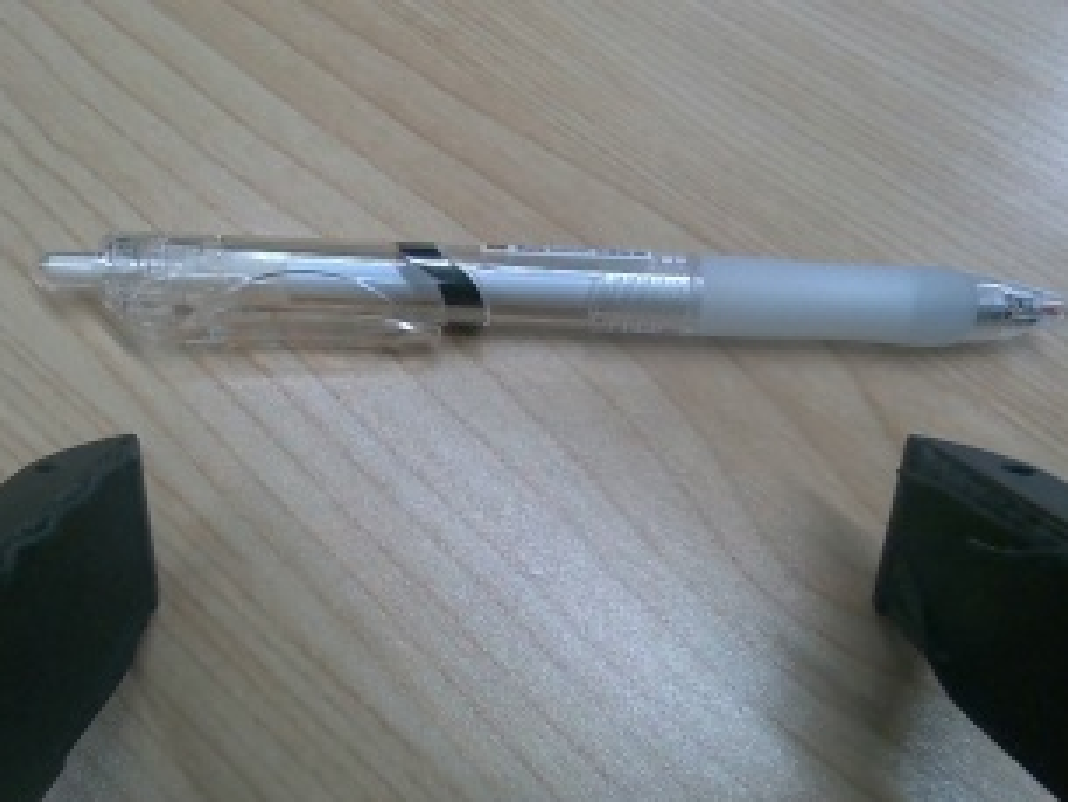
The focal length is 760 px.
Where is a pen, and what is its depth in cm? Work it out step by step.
Pixel: (197, 288)
Opposite edges: (47, 290), (1041, 290)
Size in the image = 1041 - 47 = 994 px
Physical size ~ 14.8 cm
Distance = focal length * physical size / size in the image = 760 * 14.8 / 994 = 11.3 cm
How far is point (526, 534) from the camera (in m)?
0.10
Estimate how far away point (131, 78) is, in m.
0.14
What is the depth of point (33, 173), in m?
0.13
